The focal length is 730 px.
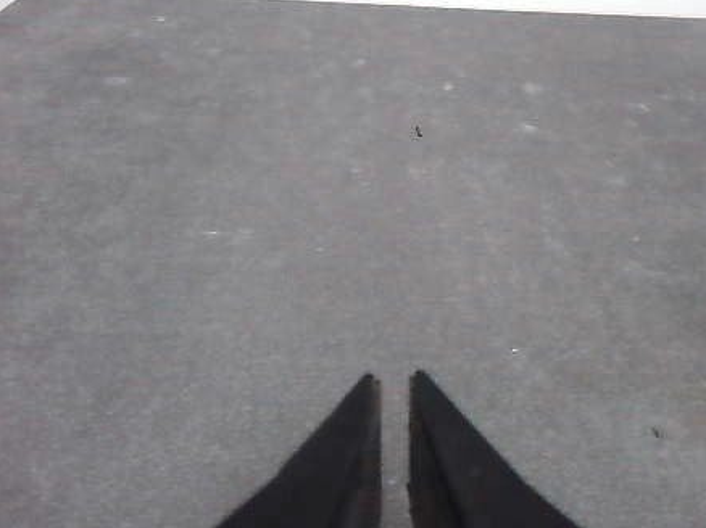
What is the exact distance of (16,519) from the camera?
24.3 centimetres

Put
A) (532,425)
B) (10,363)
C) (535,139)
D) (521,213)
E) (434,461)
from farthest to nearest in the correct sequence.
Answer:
(535,139) → (521,213) → (10,363) → (532,425) → (434,461)

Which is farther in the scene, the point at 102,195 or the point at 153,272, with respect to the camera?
the point at 102,195

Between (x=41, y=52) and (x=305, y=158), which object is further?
(x=41, y=52)

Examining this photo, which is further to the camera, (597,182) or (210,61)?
(210,61)

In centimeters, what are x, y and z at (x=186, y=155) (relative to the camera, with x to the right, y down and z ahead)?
(-10.0, -6.5, 44.2)

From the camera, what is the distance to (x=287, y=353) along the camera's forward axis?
0.305 metres

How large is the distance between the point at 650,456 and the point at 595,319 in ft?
0.248

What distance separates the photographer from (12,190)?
15.87 inches

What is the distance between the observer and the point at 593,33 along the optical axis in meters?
0.658

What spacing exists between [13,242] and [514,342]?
9.55 inches

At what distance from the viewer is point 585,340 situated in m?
0.315

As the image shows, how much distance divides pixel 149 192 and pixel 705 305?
290 millimetres

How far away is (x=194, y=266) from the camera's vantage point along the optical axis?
0.353 meters

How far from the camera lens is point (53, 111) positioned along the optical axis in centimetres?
48.4

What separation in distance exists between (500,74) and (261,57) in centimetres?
19.0

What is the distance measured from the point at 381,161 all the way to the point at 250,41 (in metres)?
0.230

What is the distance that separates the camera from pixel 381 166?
0.438m

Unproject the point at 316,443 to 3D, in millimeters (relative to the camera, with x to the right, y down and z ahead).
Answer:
(-5, 24, 99)

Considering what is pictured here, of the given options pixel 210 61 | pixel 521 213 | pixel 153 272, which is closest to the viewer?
pixel 153 272

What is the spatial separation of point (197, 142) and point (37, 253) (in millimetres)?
131

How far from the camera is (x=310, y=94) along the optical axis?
1.716ft

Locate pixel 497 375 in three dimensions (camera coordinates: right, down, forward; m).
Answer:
(0.058, 0.045, 0.297)
